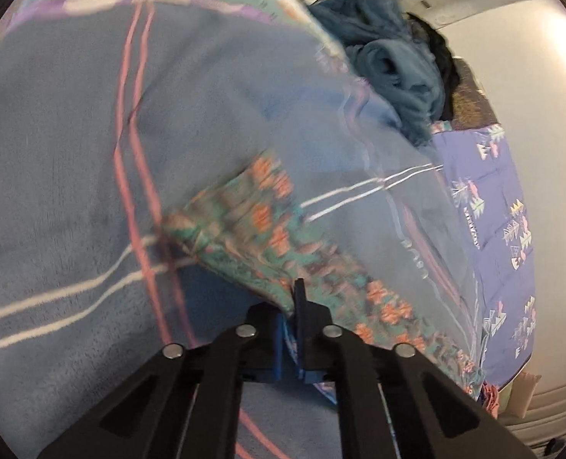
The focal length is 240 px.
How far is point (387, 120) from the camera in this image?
485mm

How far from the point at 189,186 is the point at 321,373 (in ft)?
0.38

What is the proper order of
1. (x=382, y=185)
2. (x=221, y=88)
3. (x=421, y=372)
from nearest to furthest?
(x=421, y=372) < (x=221, y=88) < (x=382, y=185)

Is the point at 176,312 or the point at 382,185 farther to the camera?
the point at 382,185

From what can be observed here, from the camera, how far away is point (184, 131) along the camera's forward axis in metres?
0.13

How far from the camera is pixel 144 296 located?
97 mm

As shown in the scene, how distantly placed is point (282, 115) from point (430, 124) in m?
0.62

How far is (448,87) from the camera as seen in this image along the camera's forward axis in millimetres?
703

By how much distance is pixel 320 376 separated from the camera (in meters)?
0.06

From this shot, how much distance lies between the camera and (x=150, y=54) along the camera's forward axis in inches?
4.87

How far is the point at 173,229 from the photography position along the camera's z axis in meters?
0.11

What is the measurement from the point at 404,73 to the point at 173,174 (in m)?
0.62

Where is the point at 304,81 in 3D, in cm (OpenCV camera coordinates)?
(2.6, -18.9, 25.9)

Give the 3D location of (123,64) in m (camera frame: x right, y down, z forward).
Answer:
(-0.116, -0.117, 0.108)

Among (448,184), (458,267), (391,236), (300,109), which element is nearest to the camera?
(300,109)

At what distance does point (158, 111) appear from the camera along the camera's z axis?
0.406 ft

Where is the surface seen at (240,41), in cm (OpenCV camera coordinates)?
(-4.8, -20.3, 19.2)

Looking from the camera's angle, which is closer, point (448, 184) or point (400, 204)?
point (400, 204)

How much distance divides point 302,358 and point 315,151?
21.1cm

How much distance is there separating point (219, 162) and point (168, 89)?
69mm

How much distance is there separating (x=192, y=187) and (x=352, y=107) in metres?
0.34

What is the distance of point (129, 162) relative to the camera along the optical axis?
10.7cm

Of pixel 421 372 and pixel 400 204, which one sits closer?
pixel 421 372
